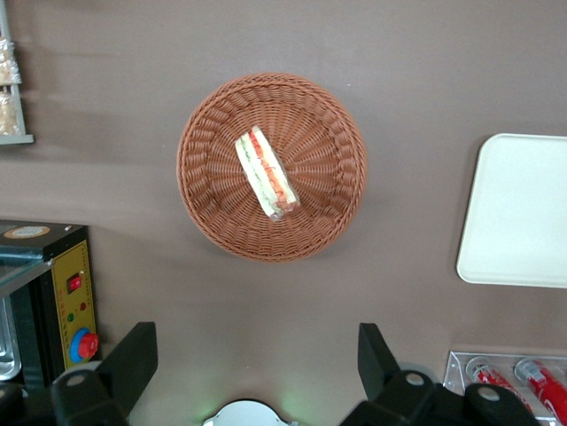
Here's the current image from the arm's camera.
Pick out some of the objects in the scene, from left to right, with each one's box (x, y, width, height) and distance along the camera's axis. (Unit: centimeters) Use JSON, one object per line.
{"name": "gray rack", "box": [0, 0, 34, 146], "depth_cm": 53.8}
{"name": "black yellow toaster oven", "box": [0, 220, 98, 173], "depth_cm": 52.2}
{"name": "brown wicker basket", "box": [177, 73, 189, 189], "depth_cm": 55.9}
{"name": "plastic wrapped food", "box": [235, 126, 64, 95], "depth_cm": 49.2}
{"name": "white tray", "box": [457, 134, 110, 154], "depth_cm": 60.4}
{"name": "red soda can", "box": [465, 356, 67, 56], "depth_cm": 65.2}
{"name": "red soda can", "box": [514, 359, 53, 66], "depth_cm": 63.2}

